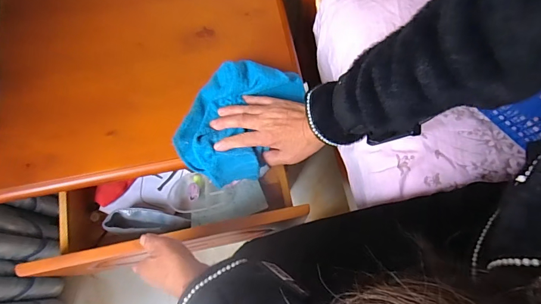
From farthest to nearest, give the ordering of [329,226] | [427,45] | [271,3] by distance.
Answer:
[271,3] > [329,226] > [427,45]

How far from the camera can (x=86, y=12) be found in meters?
0.614

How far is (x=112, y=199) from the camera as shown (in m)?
0.679

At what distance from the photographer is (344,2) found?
0.575 meters

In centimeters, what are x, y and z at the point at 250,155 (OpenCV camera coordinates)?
(-2.8, 0.5, 50.7)

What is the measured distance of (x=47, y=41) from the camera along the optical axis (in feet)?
1.970

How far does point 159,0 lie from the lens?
23.71 inches

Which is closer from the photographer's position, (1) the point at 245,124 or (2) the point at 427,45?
(2) the point at 427,45

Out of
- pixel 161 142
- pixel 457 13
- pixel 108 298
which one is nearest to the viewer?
pixel 457 13

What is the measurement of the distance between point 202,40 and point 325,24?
20.4 centimetres

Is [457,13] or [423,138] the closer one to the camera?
[457,13]

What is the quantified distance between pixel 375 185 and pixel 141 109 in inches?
14.50

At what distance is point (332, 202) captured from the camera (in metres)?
1.007

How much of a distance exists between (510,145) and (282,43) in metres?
0.366

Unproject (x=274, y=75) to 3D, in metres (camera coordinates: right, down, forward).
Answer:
(0.006, -0.111, 0.521)

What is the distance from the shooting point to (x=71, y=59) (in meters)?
0.587

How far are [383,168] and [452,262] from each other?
16.2 cm

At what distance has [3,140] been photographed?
1.758ft

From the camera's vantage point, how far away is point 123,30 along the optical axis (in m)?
0.599

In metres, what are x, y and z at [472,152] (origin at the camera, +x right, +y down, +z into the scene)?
(0.280, 0.001, 0.500)

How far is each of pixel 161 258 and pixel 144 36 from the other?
383mm

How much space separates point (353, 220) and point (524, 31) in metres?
0.296

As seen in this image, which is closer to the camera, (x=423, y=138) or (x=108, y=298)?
(x=423, y=138)
